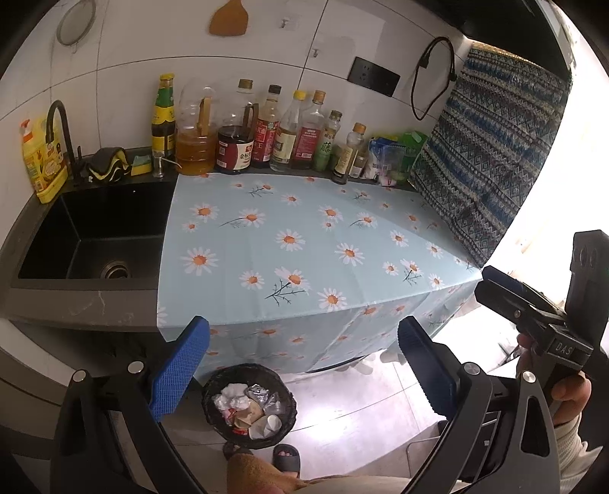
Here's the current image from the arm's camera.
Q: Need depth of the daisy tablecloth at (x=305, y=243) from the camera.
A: Approximately 48.8 centimetres.
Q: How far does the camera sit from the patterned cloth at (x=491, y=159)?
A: It's about 51.5 centimetres away.
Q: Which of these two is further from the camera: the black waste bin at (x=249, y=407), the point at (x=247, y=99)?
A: The black waste bin at (x=249, y=407), I'd say.
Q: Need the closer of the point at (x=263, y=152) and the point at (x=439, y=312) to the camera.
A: The point at (x=263, y=152), I think.
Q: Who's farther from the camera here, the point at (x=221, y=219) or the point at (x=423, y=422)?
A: The point at (x=423, y=422) is farther.
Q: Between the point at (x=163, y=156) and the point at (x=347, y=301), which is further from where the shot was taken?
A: The farther one is the point at (x=163, y=156).
